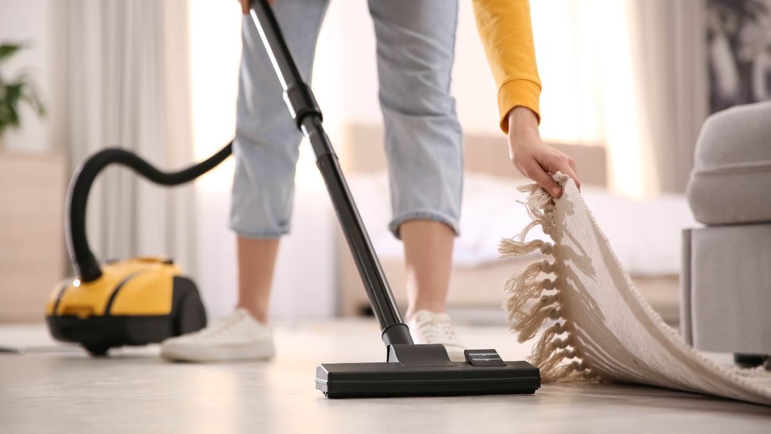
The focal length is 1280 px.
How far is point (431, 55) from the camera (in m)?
2.306
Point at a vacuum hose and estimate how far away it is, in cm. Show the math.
Position in the image: (83, 189)
Edge pixels: (65, 234), (231, 141)
Size in the image = sqrt((231 - 65)**2 + (234 - 141)**2) = 190 px
Real size ~ 39.2 cm
Distance = focal length * real size / size in the image = 1280 * 39.2 / 190 = 264.1 cm
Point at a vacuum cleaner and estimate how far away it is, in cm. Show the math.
Position in the image: (123, 283)
Edge pixels: (105, 353), (135, 154)
Size in the image = sqrt((135 - 105)**2 + (353 - 154)**2) = 201 px
Real size ~ 41.6 cm
Distance = focal length * real size / size in the image = 1280 * 41.6 / 201 = 264.9 cm
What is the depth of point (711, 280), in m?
2.313
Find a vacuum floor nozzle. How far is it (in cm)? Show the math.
Position in the image: (427, 377)
Edge pixels: (316, 379), (540, 375)
Size in the image = sqrt((540 - 316)**2 + (379 - 375)**2) = 224 px
Real size ~ 30.9 cm
Distance = focal length * real size / size in the image = 1280 * 30.9 / 224 = 176.6 cm
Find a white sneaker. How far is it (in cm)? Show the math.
Position in the image: (222, 341)
Edge pixels: (160, 350), (271, 334)
Size in the image = sqrt((271 - 160)**2 + (350 - 334)**2) = 112 px
Real size ~ 21.1 cm
Distance = focal length * real size / size in the image = 1280 * 21.1 / 112 = 241.1 cm
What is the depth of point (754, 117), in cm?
225.7
